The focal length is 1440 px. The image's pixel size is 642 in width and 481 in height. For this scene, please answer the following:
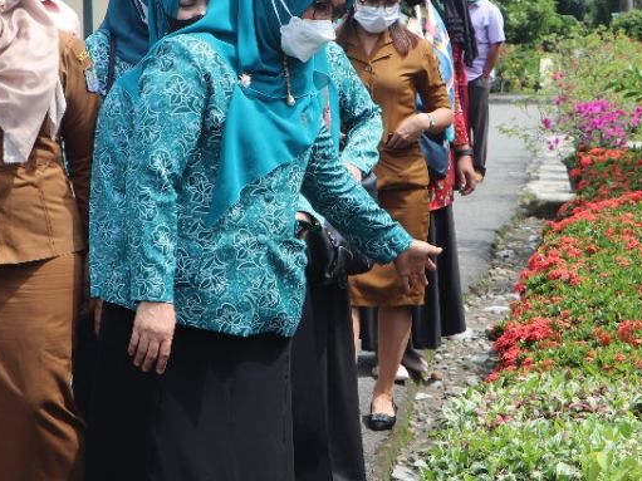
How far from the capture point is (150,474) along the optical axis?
3649 mm

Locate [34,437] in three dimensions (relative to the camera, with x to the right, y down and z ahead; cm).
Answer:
(-83, 57, 415)

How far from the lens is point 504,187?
14.4 metres

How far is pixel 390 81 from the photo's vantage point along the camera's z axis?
19.8 feet

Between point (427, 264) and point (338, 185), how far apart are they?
588 mm

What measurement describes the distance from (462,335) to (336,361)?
356 cm

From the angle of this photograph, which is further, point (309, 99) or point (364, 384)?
point (364, 384)

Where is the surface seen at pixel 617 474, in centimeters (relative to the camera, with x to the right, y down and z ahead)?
(71, 56, 348)

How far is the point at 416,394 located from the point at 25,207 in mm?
3060

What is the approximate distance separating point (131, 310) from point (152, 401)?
0.25 metres

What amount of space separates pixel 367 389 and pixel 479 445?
250 centimetres

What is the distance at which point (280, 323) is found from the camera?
3.69 m

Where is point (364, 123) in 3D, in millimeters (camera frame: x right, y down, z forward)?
(153, -406, 4990)

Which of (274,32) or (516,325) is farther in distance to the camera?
(516,325)

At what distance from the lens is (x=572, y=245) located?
7768 mm

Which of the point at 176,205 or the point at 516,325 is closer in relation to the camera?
the point at 176,205

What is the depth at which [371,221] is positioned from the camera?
13.8ft

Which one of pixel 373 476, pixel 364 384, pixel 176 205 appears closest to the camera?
pixel 176 205

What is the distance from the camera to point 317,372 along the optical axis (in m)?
4.32

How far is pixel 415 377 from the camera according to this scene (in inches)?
274

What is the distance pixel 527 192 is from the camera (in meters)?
13.4

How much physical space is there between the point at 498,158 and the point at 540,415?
494 inches

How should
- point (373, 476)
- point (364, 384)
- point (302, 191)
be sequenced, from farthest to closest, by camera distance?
point (364, 384) → point (373, 476) → point (302, 191)
